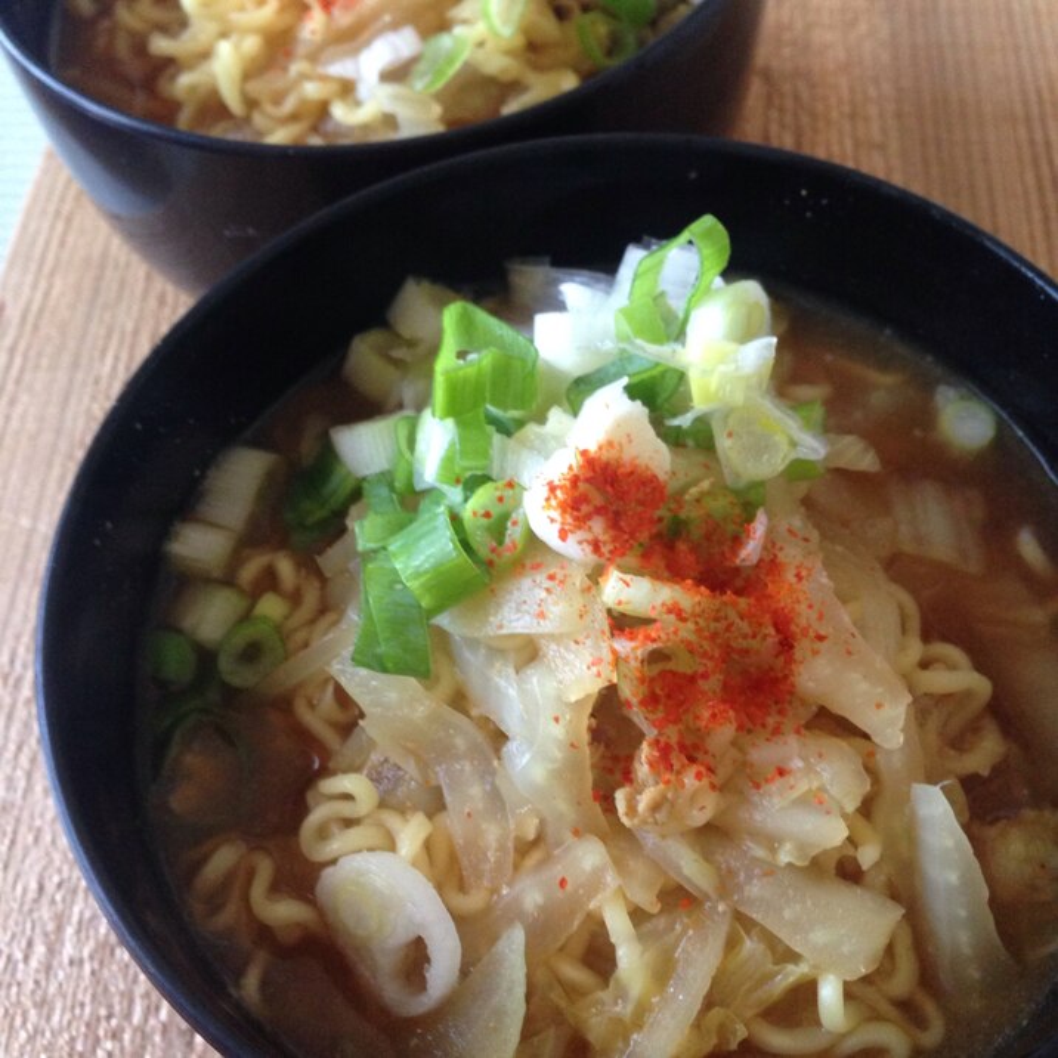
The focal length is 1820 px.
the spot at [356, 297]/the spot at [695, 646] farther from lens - the spot at [356, 297]
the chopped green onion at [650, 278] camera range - 238 millimeters
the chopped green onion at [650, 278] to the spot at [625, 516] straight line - 37 millimeters
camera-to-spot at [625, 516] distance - 219 millimeters
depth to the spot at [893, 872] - 222 millimeters
